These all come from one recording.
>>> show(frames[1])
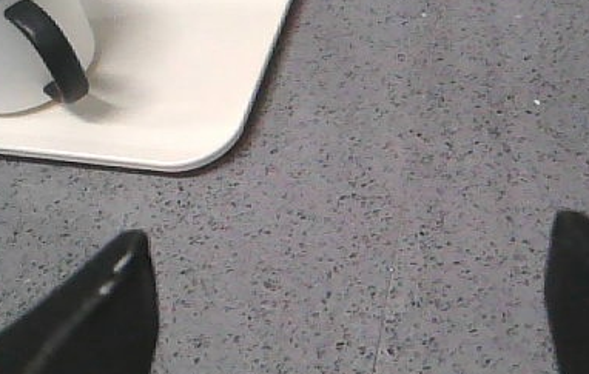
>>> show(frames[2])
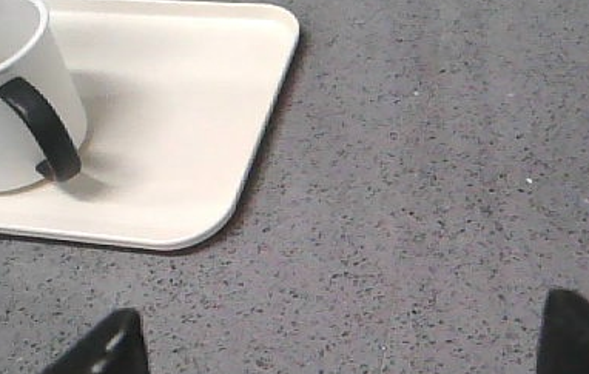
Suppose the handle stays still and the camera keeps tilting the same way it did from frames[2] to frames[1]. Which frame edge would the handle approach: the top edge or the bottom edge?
the top edge
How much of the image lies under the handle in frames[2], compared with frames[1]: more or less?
less
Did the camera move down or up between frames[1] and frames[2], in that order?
up
